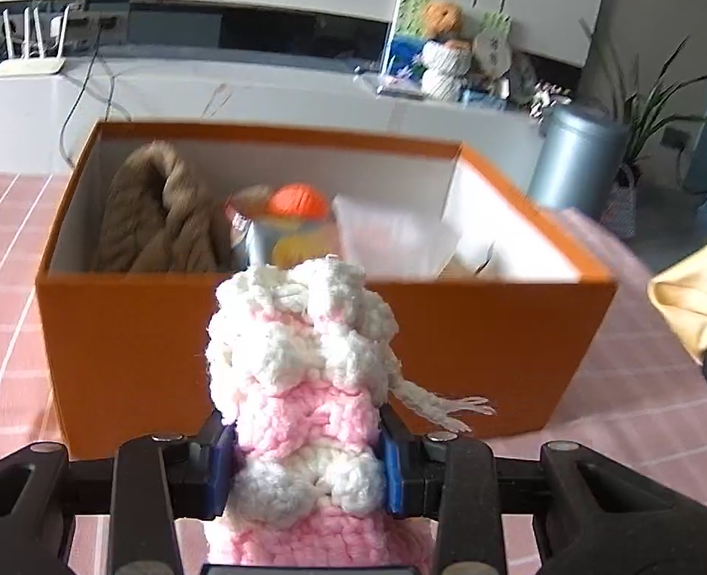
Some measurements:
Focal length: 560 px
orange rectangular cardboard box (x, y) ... (x=140, y=355)
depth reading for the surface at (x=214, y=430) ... 11.6 cm
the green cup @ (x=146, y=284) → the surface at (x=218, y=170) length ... Not visible
